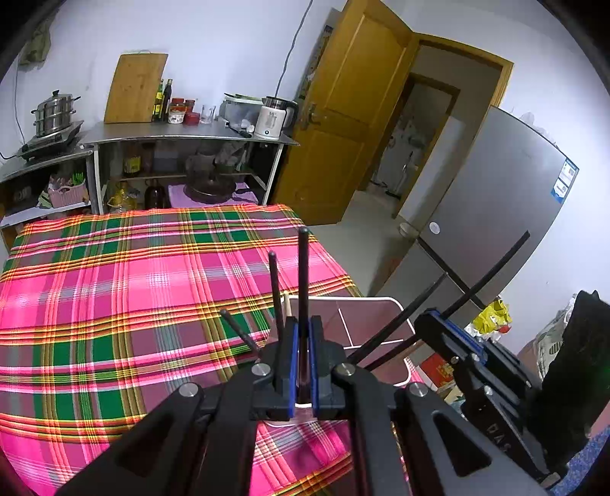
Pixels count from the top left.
(1) From the camera, how far is the plaid tablecloth at (114, 290)?
Solution: 27.2 centimetres
(2) Tell me how far into the scene point (100, 246) sits, measured from the camera.
Solution: 31.9 centimetres
(3) How do the steel counter at (183, 132) and the white kettle at (273, 118) compare, which is closer to the camera?
Solution: The steel counter
(4) Find the depth of the grey fridge at (496, 198).
Solution: 68.2 centimetres
